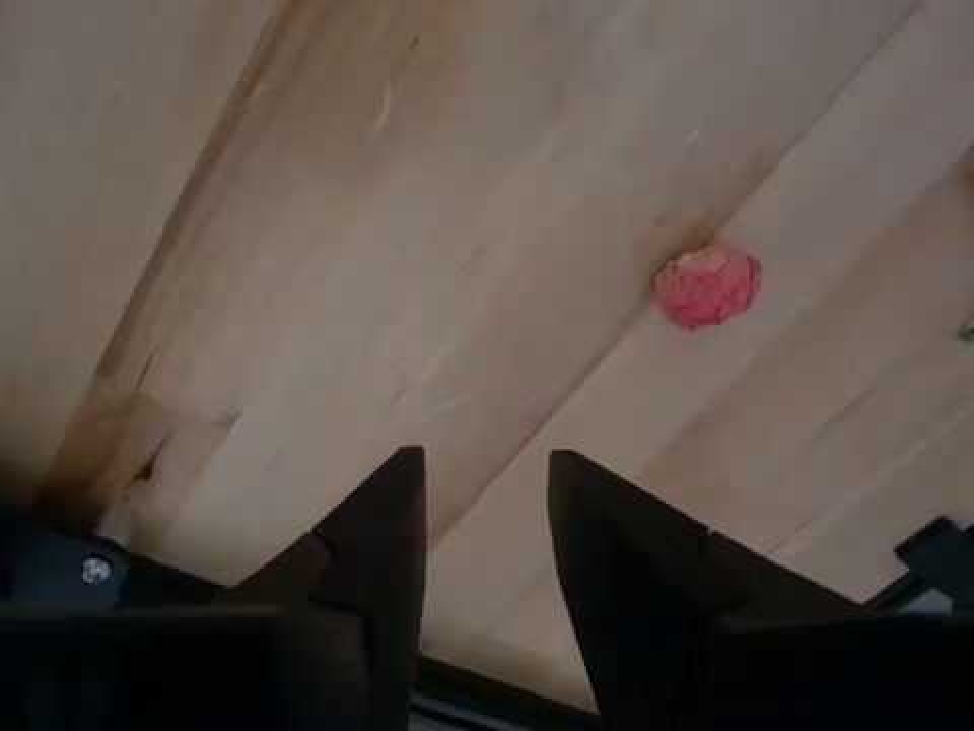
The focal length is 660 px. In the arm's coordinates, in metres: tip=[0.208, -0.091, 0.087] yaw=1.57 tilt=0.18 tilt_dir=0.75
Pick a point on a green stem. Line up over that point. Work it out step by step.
Green stem: at (970, 331)
Going straight down, the gripper lands at: (420, 283)
Error right in the picture ≈ 0.195 m
Error up in the picture ≈ -0.026 m
Picture right, in the arm's axes = (cos(yaw), sin(yaw)) = (cos(1.57), sin(1.57)) = (0.001, 1.000)
Picture up, in the arm's axes = (-sin(yaw), cos(yaw)) = (-1.000, 0.001)
Move = error right × picture right + error up × picture up = 0.195 × (0.001, 1.000) + (-0.026) × (-1.000, 0.001) = (0.026, 0.195) m
New position = tip + move = (0.208, -0.091) + (0.026, 0.195) = (0.234, 0.104) m
Length of the move = √(0.026² + 0.195²) = 0.197 m
Already lined up (within 0.02 m)? 0.197 ≥ 0.02, so no
